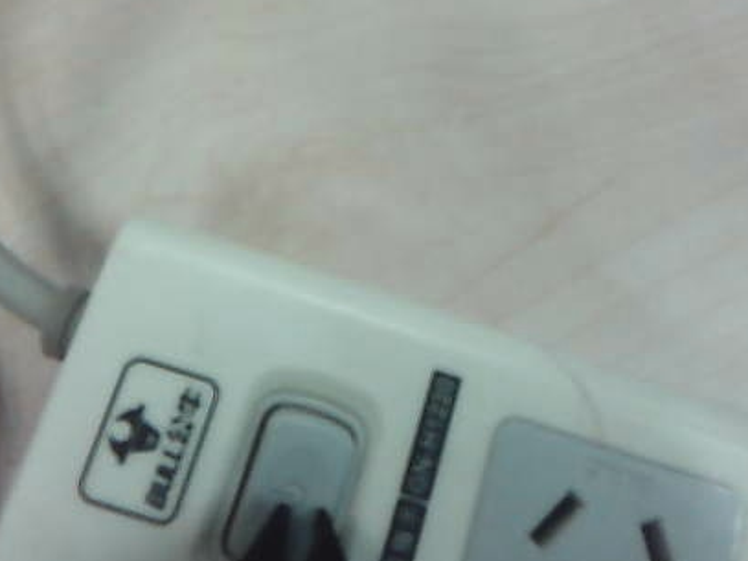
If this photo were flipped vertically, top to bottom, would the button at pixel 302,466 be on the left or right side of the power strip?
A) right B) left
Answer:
B
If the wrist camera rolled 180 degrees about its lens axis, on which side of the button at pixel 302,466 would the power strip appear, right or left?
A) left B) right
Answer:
A
